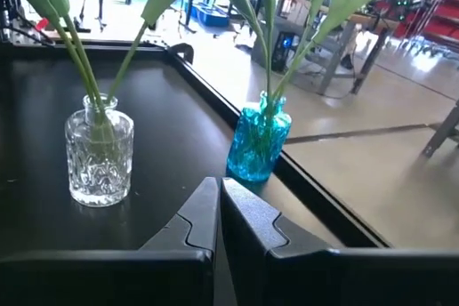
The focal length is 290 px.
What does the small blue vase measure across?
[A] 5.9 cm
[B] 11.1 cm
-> A
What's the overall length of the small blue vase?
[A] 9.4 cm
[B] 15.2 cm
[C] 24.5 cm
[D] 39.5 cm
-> A
